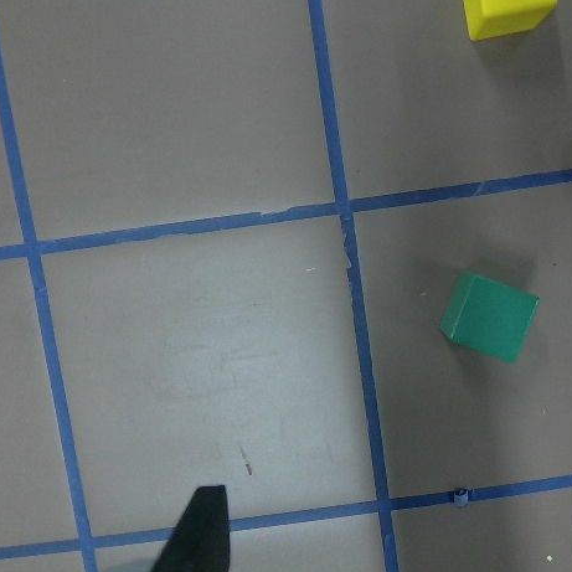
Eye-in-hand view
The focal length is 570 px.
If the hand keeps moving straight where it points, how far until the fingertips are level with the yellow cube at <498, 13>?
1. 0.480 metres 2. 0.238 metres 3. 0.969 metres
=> 2.
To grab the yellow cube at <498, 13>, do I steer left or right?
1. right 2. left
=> 1.
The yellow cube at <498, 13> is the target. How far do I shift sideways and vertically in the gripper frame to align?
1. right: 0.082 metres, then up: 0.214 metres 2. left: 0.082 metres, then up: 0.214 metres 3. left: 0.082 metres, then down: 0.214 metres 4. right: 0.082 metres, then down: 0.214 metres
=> 1.
